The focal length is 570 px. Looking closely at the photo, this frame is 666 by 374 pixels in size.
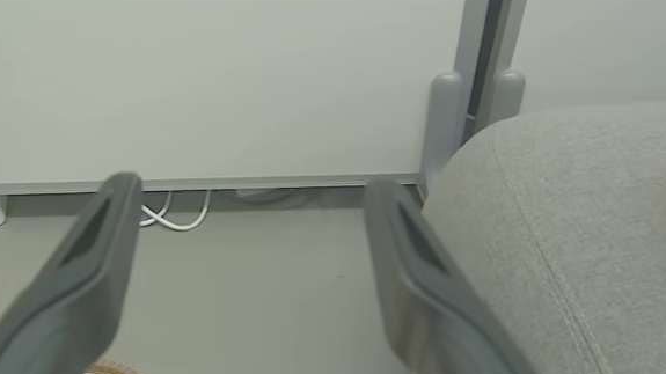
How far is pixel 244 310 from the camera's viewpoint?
731mm

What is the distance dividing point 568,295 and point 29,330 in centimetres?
30.5

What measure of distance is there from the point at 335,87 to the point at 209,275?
1.016ft

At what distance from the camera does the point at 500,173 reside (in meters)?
0.423

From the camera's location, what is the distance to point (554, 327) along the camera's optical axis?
31.7 centimetres

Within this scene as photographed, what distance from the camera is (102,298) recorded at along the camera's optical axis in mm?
80

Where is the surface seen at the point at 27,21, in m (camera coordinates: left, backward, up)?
(0.377, -0.647, 0.205)

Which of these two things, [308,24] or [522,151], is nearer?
[522,151]

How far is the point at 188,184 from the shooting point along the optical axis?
2.684 feet

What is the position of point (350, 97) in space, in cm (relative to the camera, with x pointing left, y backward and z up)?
(-2.0, -76.0, 11.9)

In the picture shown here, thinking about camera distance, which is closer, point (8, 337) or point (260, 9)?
point (8, 337)

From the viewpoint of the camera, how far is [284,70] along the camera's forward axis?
723mm

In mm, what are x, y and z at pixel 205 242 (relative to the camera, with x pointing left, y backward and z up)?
(190, -824, -83)

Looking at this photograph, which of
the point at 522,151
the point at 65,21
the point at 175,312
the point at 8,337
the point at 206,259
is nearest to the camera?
the point at 8,337

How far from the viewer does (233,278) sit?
0.772 m

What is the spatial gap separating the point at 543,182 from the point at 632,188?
0.167ft

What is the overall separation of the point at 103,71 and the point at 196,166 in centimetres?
18.7

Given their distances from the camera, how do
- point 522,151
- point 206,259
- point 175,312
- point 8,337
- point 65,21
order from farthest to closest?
point 206,259
point 175,312
point 65,21
point 522,151
point 8,337

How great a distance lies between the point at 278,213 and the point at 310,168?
10.6 cm

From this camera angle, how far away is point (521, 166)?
0.417 m

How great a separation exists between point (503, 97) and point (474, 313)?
737 millimetres

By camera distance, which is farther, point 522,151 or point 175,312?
point 175,312

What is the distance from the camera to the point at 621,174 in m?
0.384
